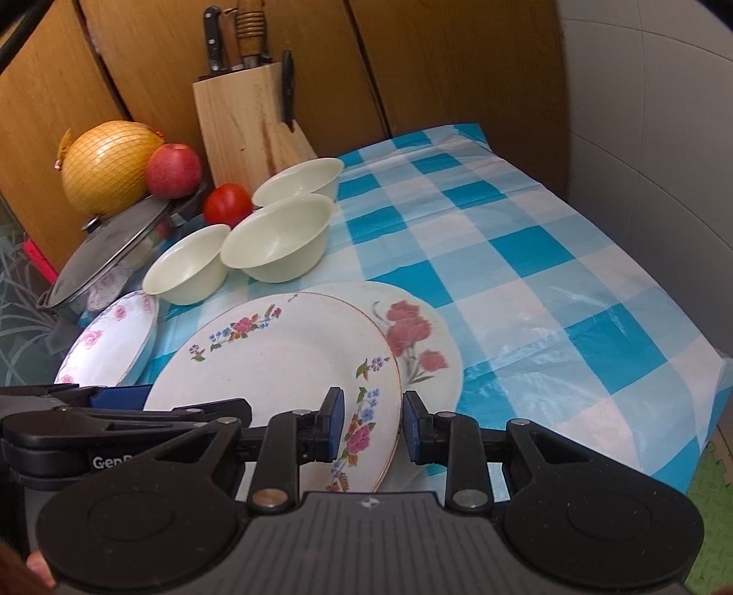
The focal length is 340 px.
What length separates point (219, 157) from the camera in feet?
1.333

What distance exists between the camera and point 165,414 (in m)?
0.123

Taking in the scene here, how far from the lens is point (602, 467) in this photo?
57 mm

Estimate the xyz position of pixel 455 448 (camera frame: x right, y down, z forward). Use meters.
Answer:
(0.021, 0.032, 0.077)

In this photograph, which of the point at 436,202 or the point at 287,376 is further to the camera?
the point at 436,202

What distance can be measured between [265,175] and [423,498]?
1.529ft

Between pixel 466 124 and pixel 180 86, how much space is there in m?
0.472

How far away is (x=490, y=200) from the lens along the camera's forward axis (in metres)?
0.320

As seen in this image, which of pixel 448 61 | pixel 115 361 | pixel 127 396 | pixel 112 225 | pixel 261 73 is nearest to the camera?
pixel 127 396

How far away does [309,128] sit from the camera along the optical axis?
0.476 metres

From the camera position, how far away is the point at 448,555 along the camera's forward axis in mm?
42

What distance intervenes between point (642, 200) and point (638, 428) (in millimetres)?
495

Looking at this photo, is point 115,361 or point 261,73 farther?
point 261,73

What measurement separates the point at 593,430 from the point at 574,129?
639 millimetres

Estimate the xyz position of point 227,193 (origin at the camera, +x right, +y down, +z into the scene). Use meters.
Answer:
(-0.189, -0.167, 0.406)

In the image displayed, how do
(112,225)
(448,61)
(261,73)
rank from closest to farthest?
(261,73) → (112,225) → (448,61)

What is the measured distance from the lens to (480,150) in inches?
16.64

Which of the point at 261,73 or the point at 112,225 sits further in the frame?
the point at 112,225

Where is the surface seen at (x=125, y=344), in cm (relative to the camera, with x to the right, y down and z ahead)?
(-27.4, 3.0, 31.2)

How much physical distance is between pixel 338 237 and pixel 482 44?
1.409 ft

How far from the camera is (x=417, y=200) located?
355mm

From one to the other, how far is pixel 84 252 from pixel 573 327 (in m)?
0.554

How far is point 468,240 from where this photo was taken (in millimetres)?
285
